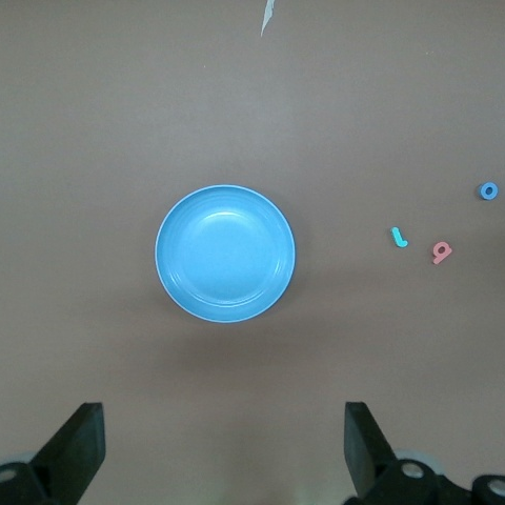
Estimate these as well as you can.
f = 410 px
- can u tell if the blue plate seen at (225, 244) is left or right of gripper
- Left.
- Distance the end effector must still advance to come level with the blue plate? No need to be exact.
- 433 mm.
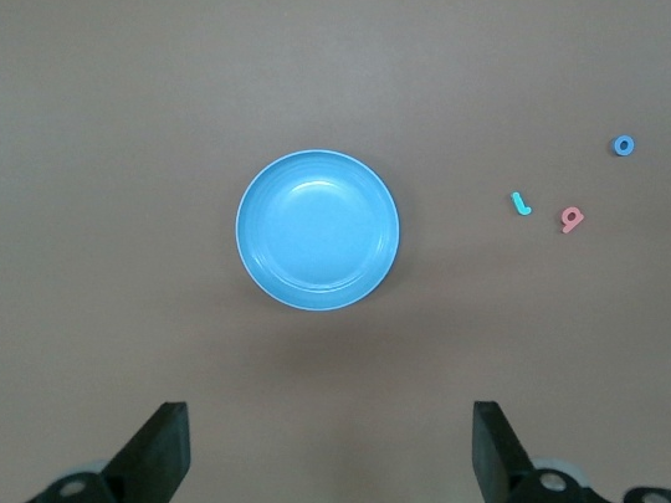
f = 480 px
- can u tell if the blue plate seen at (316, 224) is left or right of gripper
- Left.
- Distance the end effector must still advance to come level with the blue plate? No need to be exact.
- 439 mm.
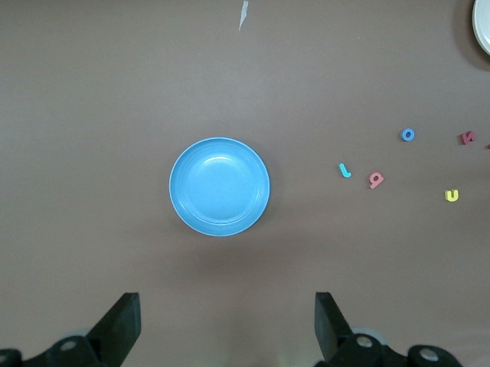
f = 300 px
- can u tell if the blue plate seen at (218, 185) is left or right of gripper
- Left.
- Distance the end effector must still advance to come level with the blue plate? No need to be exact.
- 440 mm.
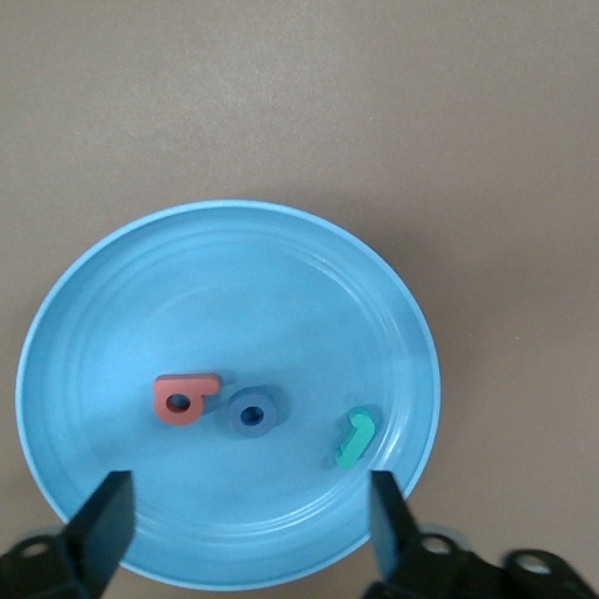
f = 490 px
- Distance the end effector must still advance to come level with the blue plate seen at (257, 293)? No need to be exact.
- 74 mm.
